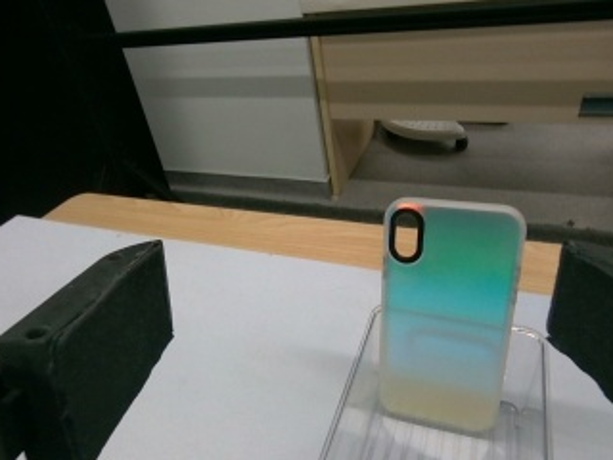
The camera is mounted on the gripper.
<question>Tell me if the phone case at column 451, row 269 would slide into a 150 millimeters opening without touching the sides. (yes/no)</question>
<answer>Yes.</answer>
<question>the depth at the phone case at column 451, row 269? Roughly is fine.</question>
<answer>23 centimeters.</answer>
